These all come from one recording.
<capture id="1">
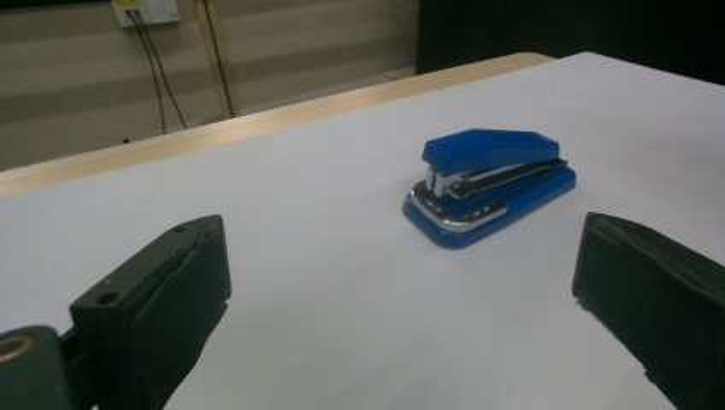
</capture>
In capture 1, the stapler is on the right.
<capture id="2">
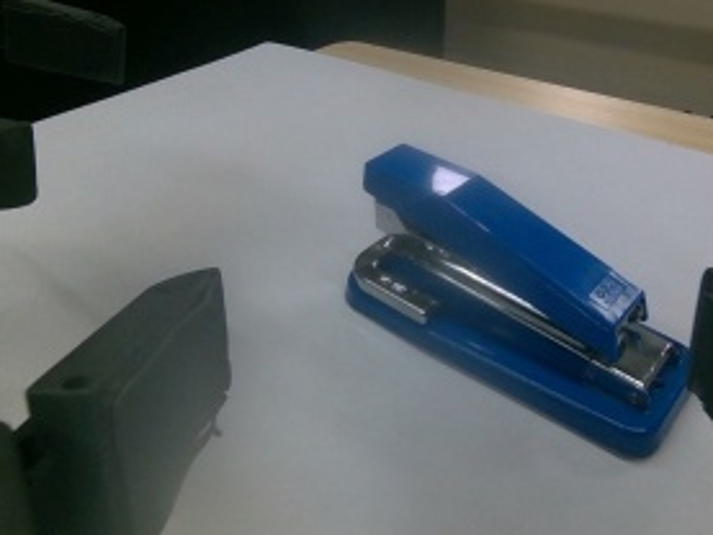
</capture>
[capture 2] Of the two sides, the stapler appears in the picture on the right.
